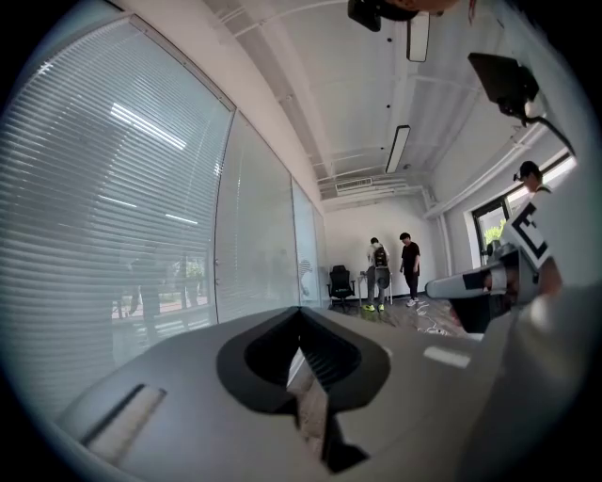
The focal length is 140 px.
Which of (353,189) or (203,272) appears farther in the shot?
(353,189)

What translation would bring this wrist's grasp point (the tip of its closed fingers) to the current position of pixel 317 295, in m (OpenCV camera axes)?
(0.275, 0.732, 1.866)

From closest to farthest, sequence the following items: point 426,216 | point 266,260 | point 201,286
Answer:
point 201,286 < point 266,260 < point 426,216

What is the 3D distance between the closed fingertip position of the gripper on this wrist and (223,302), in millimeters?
601

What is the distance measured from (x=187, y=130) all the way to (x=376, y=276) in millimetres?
2783

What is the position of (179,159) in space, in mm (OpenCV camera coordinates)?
(-465, -320, 412)

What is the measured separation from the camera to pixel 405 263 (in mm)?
2384

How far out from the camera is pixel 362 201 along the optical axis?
3087 mm

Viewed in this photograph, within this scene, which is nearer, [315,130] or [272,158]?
[272,158]

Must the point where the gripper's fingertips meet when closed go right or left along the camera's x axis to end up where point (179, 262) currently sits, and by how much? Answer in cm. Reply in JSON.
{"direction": "left", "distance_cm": 42.1}

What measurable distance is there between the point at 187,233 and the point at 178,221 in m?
0.06

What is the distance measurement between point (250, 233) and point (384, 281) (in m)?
2.35

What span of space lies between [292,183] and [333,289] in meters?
2.12

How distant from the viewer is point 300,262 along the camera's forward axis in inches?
59.43

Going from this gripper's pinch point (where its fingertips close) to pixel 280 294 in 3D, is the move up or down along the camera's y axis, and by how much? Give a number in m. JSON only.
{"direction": "down", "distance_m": 0.351}

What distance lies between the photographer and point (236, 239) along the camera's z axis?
0.70 m

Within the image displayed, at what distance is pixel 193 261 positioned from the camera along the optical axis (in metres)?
0.46

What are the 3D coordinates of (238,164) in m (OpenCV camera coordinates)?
(-0.353, -0.458, 0.746)

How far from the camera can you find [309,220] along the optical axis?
204.3cm

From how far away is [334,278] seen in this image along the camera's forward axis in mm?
2820

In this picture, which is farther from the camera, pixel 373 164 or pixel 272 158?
pixel 373 164

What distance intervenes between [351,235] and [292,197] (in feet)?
6.66

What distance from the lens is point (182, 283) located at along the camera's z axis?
40.7 centimetres

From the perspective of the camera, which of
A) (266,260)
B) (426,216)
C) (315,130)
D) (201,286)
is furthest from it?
(426,216)

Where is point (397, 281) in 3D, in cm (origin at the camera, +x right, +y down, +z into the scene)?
(213.7, 87.8, 262.5)

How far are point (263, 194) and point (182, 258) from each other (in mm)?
717

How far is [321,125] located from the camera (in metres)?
1.71
